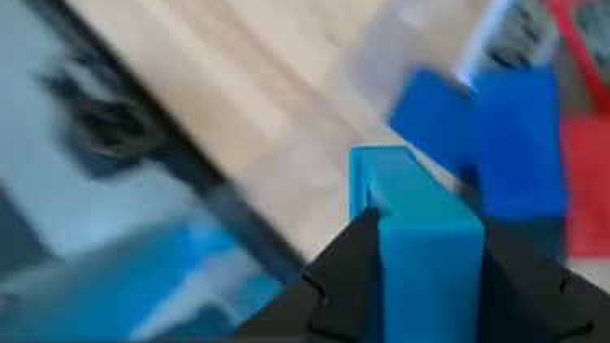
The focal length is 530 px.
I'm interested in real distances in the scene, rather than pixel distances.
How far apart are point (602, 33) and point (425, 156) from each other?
0.363ft

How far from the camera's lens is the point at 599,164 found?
20.2cm

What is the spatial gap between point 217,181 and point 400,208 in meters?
0.291

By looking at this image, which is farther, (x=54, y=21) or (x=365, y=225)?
(x=54, y=21)

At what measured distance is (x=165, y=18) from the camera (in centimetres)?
35.7

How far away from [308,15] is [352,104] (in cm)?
5.6

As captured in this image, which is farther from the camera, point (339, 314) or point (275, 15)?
point (275, 15)

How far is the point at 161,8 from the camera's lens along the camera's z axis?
35.6 cm

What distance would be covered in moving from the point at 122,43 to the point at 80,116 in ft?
0.222

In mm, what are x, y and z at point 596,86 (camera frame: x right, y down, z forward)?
(123, -36, 207)

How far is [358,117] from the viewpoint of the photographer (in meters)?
0.299

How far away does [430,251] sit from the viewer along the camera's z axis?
0.081 meters

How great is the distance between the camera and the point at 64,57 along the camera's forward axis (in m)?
0.416

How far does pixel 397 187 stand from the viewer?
10.4 cm

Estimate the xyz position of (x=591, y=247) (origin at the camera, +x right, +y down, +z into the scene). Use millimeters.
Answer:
(123, 33, 213)

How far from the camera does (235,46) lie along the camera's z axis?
33.1 centimetres

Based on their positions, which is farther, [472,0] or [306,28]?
[306,28]

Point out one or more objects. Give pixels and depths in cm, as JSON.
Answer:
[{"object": "teal block", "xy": [413, 282], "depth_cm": 8.2}]
